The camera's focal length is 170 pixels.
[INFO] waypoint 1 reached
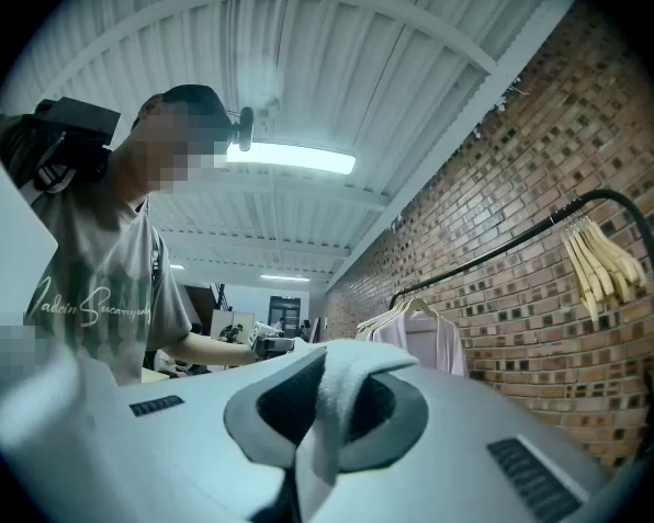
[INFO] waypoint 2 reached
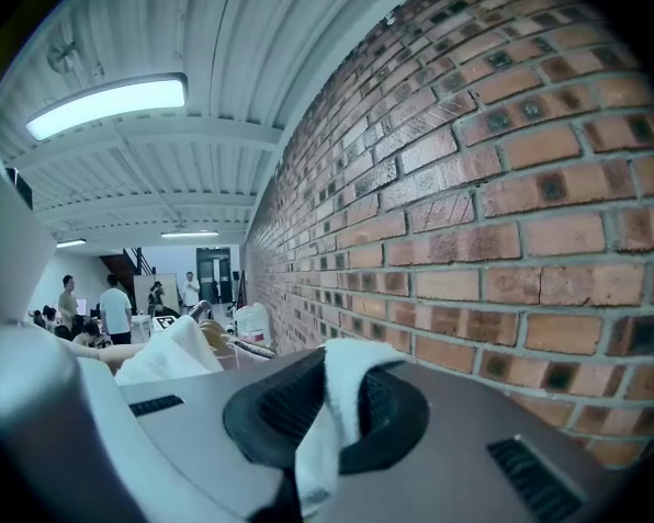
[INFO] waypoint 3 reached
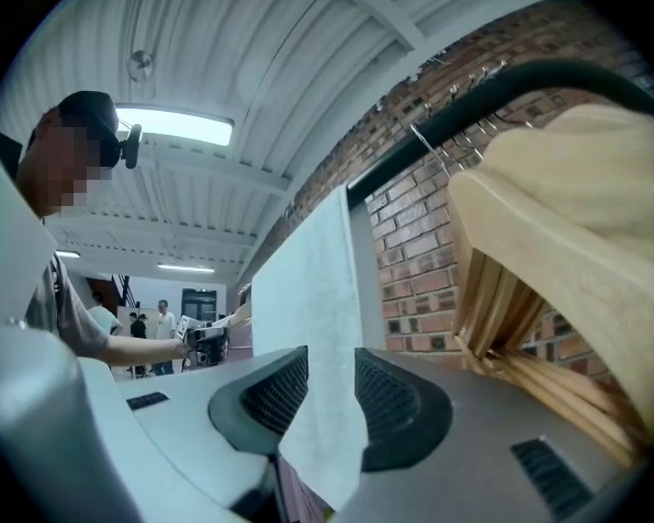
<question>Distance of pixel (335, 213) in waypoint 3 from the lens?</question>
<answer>Depth: 0.6 feet.</answer>
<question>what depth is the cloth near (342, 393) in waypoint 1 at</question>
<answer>0.3 feet from the camera.</answer>
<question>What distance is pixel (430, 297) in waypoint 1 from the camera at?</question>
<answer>Maybe 3.6 feet.</answer>
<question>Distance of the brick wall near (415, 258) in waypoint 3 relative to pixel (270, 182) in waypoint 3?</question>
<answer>About 5.5 feet, straight-line.</answer>
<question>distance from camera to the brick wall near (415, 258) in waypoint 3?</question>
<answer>Somewhere near 1.7 feet.</answer>
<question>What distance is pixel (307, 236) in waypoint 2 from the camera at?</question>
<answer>2.3 feet from the camera.</answer>
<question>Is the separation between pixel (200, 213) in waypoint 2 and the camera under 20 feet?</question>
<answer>yes</answer>
